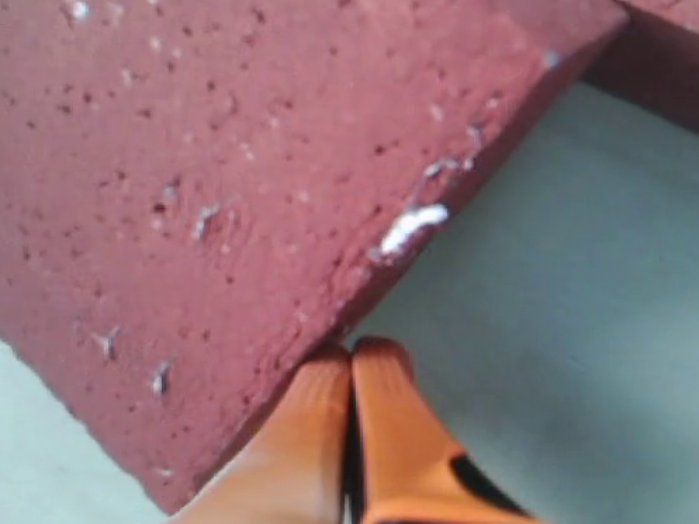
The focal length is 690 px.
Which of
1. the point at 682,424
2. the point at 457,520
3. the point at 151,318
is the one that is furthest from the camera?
the point at 682,424

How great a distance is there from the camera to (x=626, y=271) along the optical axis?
162 mm

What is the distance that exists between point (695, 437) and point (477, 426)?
4.8cm

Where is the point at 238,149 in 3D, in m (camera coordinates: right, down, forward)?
(-0.018, -0.018, 0.109)

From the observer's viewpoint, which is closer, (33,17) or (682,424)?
(33,17)

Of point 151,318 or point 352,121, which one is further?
point 151,318

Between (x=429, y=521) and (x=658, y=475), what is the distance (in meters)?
0.11

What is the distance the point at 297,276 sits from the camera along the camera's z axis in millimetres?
110

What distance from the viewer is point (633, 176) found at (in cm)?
16.3

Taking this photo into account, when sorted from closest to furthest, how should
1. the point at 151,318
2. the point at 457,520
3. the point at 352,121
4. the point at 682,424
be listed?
the point at 457,520, the point at 352,121, the point at 151,318, the point at 682,424

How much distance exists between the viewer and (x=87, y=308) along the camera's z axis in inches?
5.18

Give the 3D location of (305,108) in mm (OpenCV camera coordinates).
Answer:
(-7, -23, 102)

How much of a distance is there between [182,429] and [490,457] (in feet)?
0.25

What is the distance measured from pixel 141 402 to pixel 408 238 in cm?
6.3

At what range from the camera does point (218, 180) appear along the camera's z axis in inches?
4.40

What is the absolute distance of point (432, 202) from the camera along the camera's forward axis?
99mm

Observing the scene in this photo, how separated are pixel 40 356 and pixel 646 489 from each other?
0.13m

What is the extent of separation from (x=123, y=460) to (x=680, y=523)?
119 mm

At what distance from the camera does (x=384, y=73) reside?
0.316ft

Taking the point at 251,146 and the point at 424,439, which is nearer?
the point at 424,439

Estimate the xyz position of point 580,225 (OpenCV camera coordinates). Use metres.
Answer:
(0.055, -0.009, 0.165)

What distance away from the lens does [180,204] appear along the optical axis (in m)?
0.12

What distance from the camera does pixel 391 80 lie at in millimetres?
96
